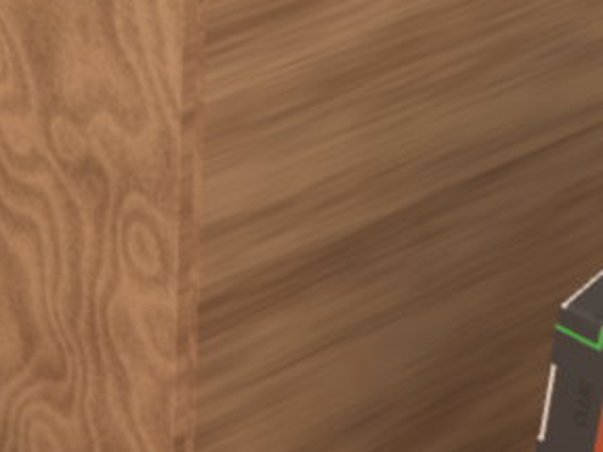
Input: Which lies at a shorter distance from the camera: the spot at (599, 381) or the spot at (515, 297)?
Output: spot at (599, 381)
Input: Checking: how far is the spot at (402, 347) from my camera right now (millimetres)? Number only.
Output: 552
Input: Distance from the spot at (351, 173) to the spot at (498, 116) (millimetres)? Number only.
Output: 47
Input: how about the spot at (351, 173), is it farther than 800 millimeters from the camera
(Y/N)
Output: N
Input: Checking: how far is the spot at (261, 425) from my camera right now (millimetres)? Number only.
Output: 530
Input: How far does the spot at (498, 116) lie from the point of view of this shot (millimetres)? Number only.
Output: 528
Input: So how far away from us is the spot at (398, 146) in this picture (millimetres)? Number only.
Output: 508
